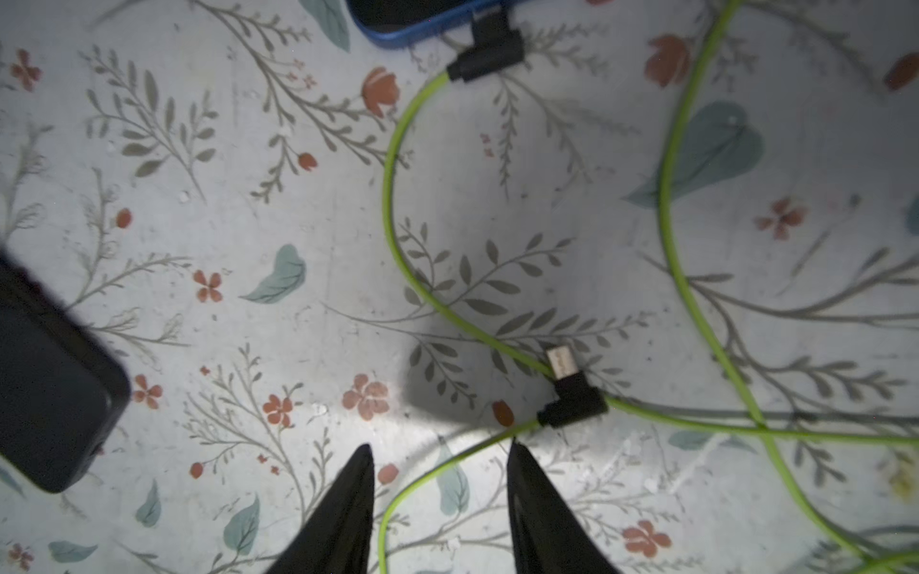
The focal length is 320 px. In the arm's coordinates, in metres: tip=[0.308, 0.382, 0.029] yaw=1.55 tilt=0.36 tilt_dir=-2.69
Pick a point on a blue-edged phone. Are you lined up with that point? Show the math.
Blue-edged phone: pixel (397, 22)
Spot straight below the gripper: (455, 431)
Offset right in the picture ~ -0.014 m
Offset up in the picture ~ 0.115 m
Picture right, in the arm's axes = (cos(yaw), sin(yaw)) = (cos(1.55), sin(1.55)) = (0.021, 1.000)
Picture up, in the arm's axes = (-sin(yaw), cos(yaw)) = (-1.000, 0.021)
Move = offset right * picture right + offset up * picture up = -0.014 * (0.021, 1.000) + 0.115 * (-1.000, 0.021) = (-0.115, -0.012) m
New position = tip + move = (0.308, 0.382) + (-0.115, -0.012) = (0.193, 0.370) m
Length of the move = sqrt((-0.115)**2 + (-0.012)**2) = 0.116 m
Lined up (within 0.02 m)? 0.116 >= 0.02, so no
